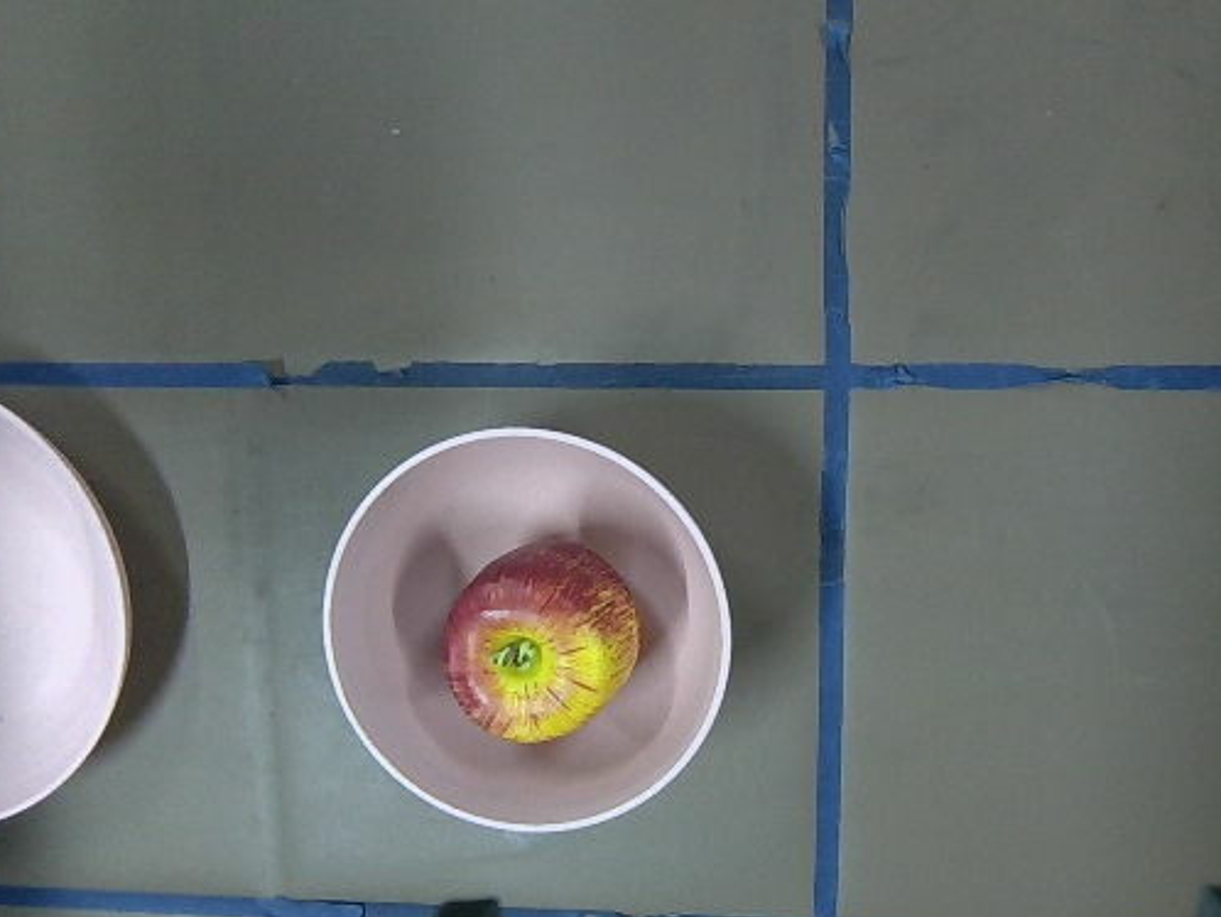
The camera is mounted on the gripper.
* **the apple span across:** 3 in.
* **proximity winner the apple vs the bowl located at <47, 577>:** The apple.
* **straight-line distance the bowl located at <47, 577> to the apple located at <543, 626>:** 10 in.
